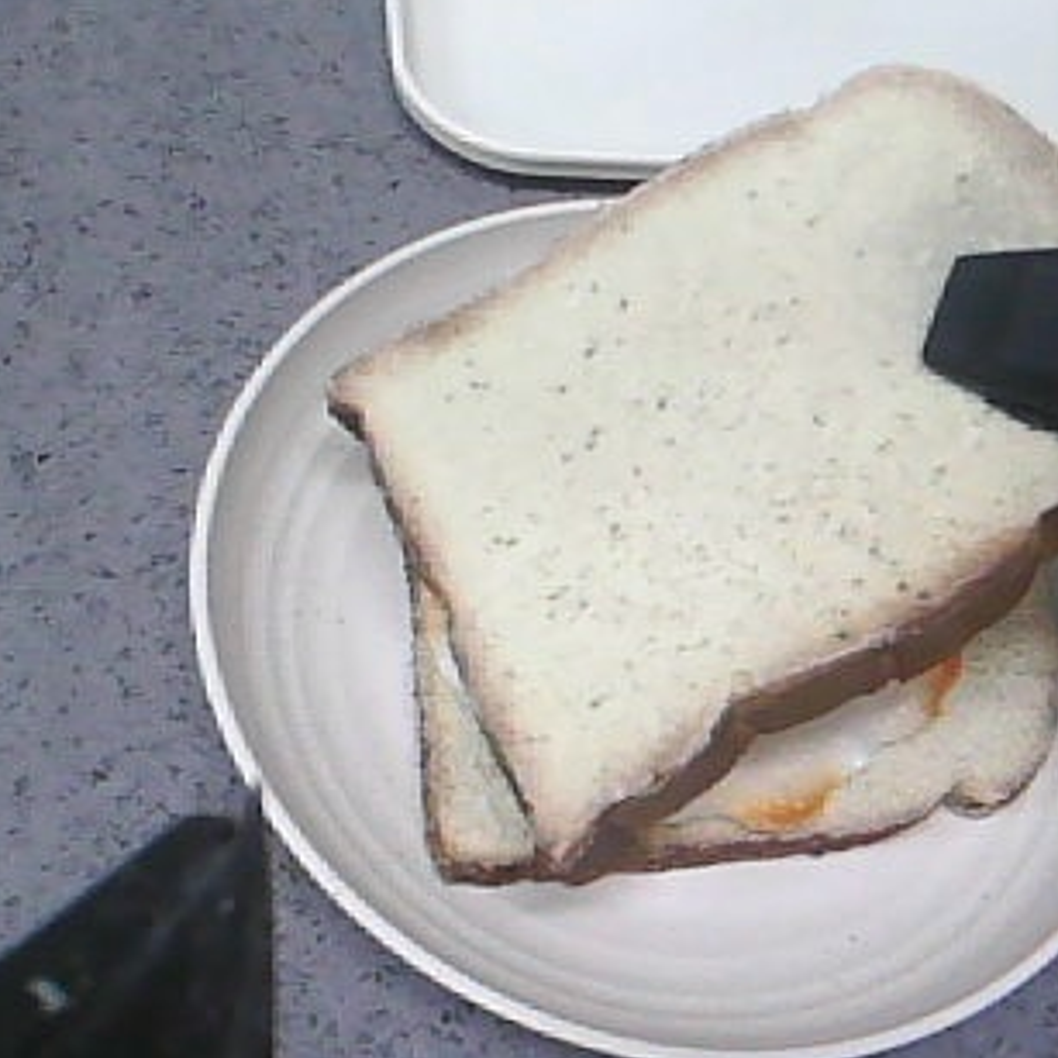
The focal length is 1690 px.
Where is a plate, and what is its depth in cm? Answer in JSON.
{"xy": [846, 956], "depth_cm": 32.0}
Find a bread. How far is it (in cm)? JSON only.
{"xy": [697, 508], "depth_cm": 29.4}
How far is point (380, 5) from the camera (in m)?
0.44
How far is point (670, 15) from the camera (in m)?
0.46
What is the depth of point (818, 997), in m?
0.31
